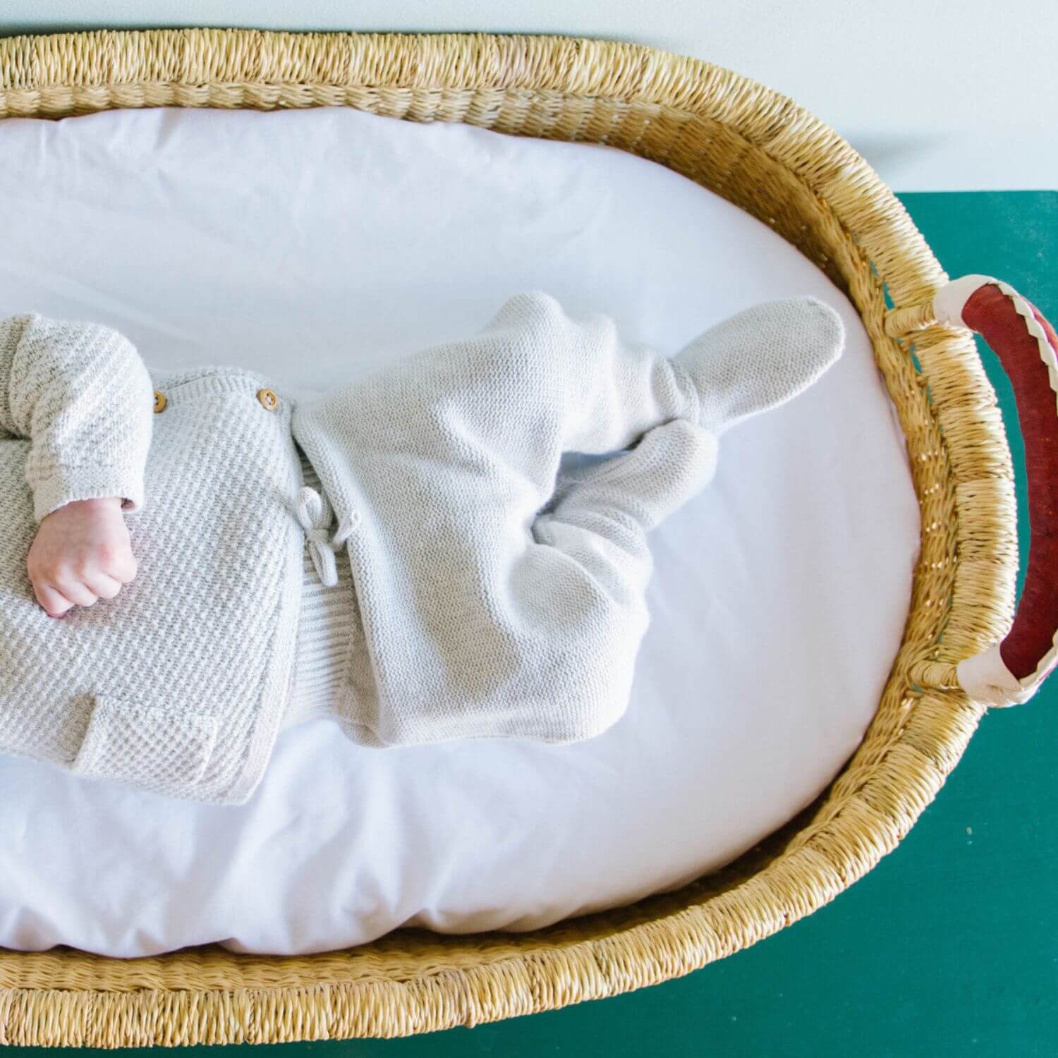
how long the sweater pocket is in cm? Roughly 5.4 cm at its longest.
